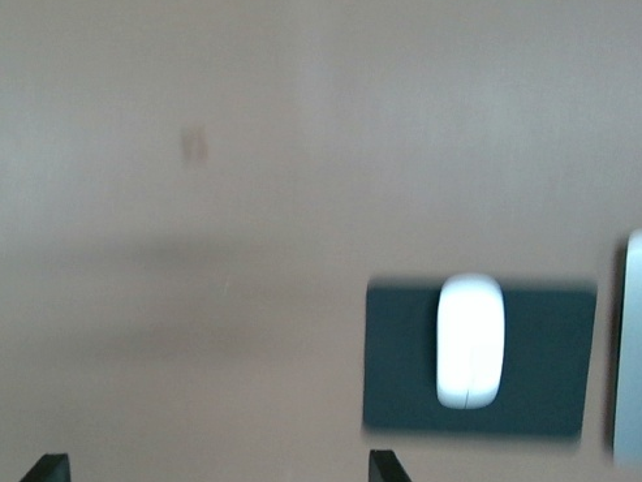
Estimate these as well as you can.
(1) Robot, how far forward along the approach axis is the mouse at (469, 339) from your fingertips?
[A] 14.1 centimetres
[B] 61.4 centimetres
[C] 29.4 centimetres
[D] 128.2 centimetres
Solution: C
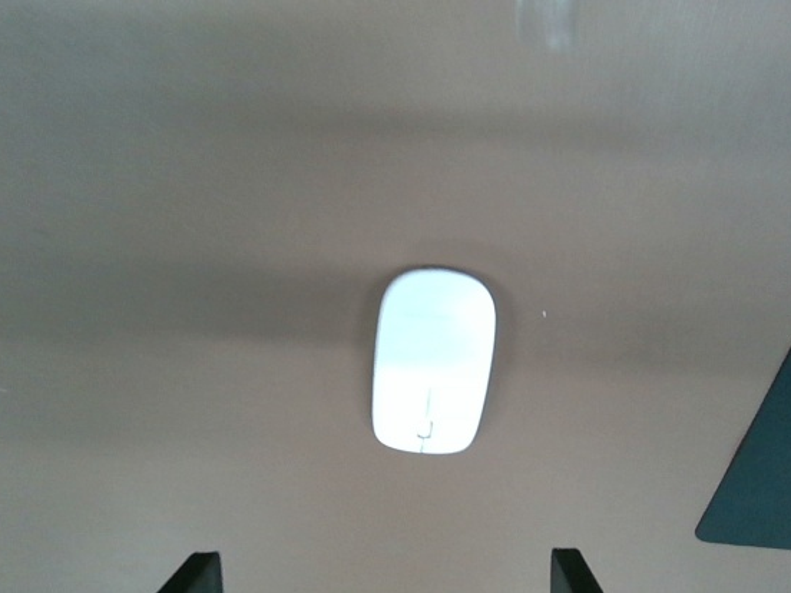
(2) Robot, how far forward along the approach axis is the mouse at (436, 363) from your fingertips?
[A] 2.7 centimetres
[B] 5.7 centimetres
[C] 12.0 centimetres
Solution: C
